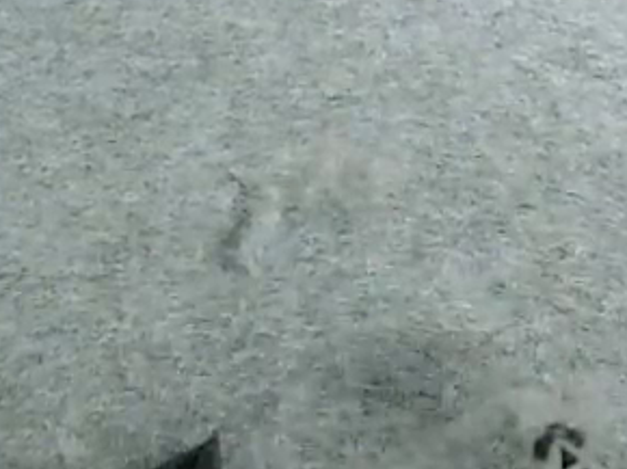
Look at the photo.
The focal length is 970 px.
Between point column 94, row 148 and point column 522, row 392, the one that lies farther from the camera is point column 94, row 148.
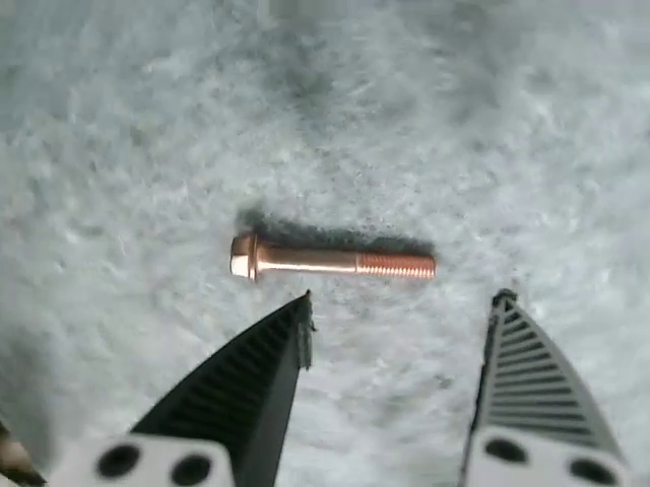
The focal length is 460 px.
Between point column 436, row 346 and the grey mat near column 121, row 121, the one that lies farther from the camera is point column 436, row 346.
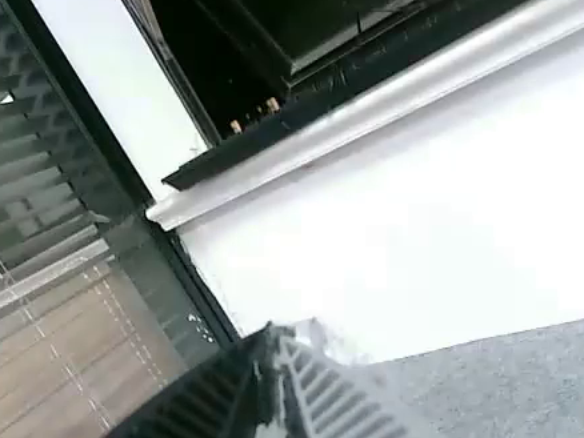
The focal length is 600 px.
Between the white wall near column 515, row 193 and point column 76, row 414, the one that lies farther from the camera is point column 76, row 414.
